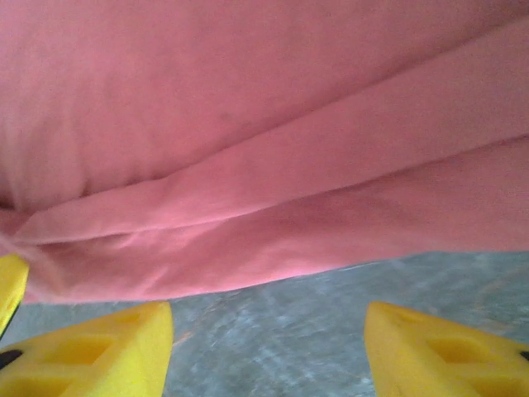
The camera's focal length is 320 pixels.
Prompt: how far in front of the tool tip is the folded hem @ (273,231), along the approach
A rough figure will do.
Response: 7cm

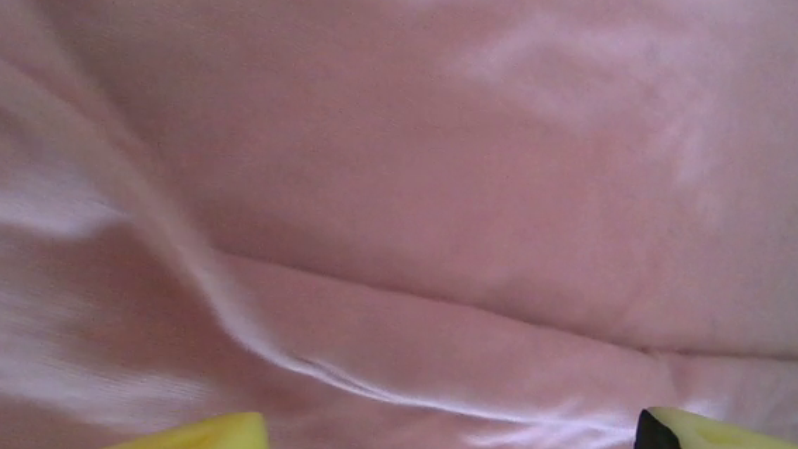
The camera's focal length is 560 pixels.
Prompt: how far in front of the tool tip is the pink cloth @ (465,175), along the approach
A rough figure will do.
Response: 6cm

